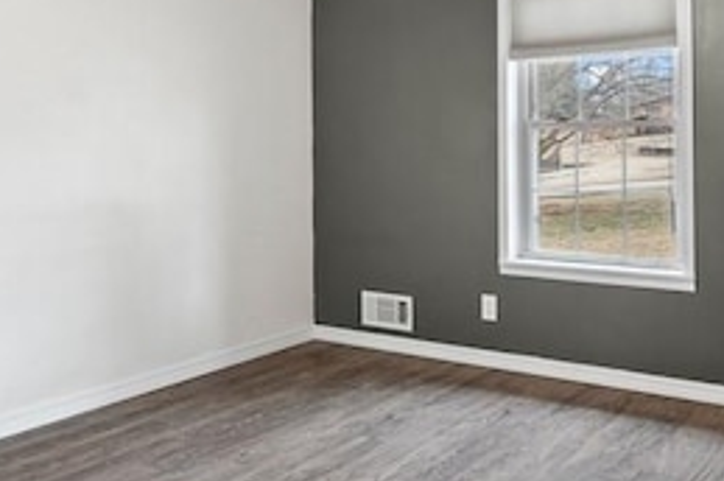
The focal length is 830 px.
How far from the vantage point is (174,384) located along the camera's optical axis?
4426 millimetres

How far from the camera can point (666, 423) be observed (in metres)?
3.63

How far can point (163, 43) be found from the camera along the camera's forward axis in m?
4.28

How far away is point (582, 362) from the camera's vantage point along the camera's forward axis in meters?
4.31

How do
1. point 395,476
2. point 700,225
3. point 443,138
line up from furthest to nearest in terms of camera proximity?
point 443,138, point 700,225, point 395,476

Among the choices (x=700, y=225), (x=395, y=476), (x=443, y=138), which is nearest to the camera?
(x=395, y=476)

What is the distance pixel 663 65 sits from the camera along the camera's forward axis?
3978 millimetres

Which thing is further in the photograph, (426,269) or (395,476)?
(426,269)

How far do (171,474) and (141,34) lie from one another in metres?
2.14

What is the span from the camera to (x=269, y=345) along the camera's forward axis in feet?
16.4

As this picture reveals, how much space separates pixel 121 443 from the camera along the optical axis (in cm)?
360

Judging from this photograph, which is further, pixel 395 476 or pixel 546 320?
pixel 546 320

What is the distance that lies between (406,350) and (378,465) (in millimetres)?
1651

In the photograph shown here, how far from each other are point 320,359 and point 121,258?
1296 millimetres

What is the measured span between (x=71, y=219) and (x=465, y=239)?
2.05 m

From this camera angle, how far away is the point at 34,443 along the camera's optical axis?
3628mm

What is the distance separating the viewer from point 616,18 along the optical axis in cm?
404

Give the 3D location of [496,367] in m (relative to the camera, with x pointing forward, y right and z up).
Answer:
(4.58, 0.75, -0.68)

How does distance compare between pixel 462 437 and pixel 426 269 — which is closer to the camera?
pixel 462 437

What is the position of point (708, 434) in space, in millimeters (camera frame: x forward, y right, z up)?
(3475, 1461, -807)

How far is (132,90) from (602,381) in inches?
109

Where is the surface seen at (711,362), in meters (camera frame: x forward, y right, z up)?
(3.91, 1.67, -0.57)

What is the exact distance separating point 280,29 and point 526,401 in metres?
2.58
